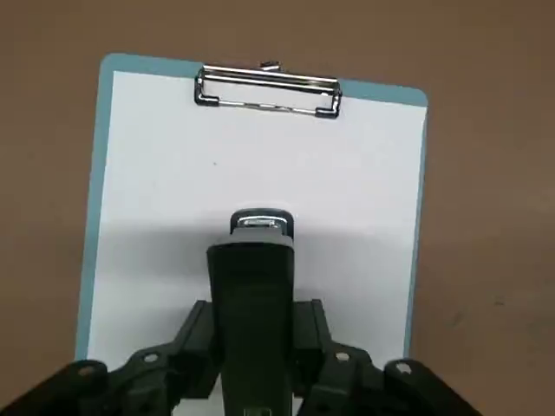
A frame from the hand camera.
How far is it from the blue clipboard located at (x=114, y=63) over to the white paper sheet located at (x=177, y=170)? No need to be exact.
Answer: approximately 3 inches
